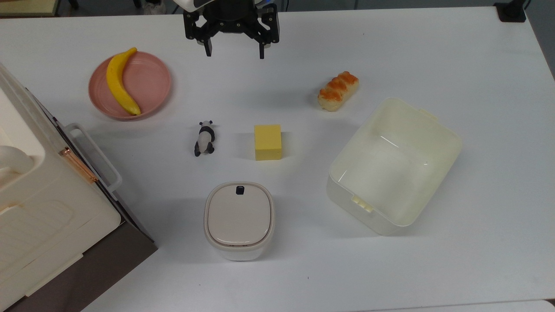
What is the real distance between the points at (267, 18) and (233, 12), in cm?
6.2
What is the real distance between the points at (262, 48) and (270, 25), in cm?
6.4
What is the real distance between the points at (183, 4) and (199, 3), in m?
0.023
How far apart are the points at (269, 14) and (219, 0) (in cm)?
8.9
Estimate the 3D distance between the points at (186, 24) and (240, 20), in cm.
8.7
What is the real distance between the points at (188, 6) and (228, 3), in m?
0.068
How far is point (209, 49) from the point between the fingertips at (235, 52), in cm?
4.7
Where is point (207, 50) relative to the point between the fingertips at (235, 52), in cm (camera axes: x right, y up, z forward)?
-4.6, -0.1, -1.7
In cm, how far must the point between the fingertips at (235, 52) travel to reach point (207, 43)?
5.3
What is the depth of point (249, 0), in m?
0.554
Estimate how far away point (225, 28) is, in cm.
61.2
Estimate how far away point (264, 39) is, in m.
0.632
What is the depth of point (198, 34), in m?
0.636
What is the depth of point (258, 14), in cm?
59.2
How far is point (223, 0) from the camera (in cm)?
52.7
